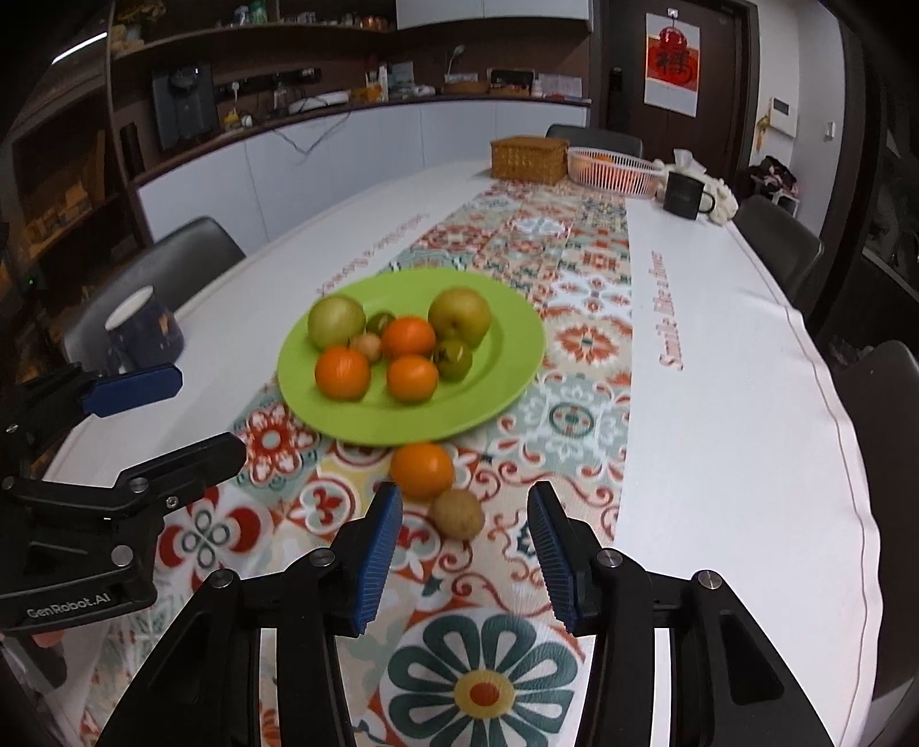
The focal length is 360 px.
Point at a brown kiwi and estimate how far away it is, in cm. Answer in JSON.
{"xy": [458, 513], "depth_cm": 17.2}
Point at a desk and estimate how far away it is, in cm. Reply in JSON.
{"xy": [736, 414], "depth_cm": 23.5}
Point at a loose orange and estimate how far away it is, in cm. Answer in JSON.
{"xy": [423, 470], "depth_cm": 18.7}
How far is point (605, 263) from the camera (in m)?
0.41
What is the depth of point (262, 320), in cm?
34.8
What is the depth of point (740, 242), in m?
0.53
